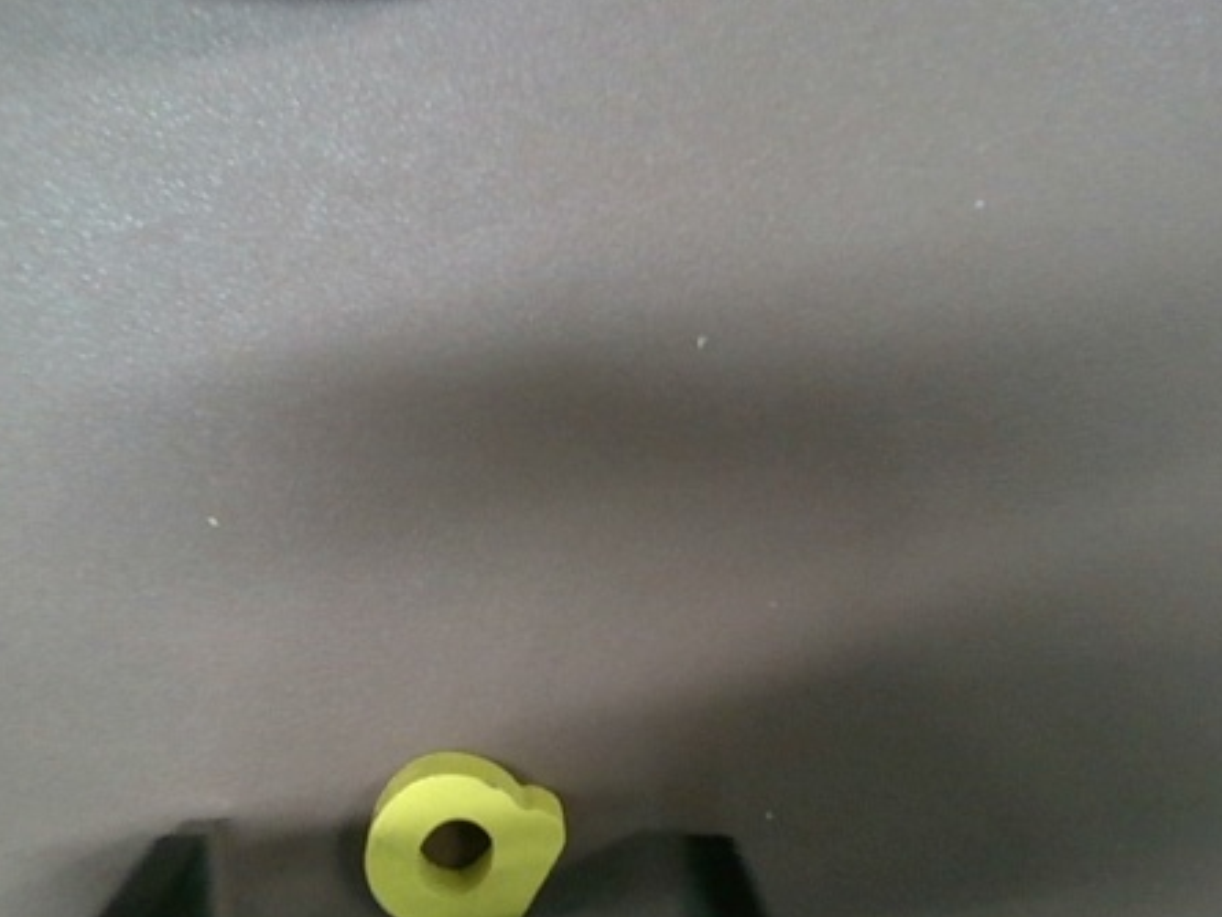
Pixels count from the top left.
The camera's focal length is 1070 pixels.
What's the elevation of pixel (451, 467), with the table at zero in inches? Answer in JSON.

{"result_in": 0.0}

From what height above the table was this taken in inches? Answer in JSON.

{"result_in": 5.7}

